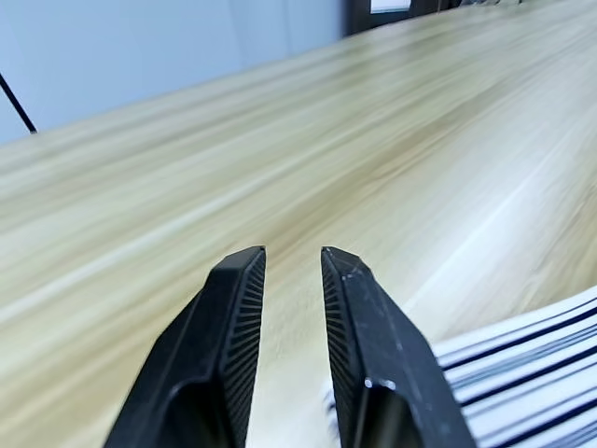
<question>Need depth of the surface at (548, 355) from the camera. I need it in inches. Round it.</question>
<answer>6</answer>
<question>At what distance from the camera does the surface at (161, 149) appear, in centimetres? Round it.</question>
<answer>43</answer>
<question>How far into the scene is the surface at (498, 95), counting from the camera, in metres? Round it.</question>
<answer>0.42</answer>
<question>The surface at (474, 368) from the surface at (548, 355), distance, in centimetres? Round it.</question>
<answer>4</answer>
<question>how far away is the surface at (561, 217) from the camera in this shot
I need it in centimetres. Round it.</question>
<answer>22</answer>
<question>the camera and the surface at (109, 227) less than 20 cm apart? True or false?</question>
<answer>False.</answer>
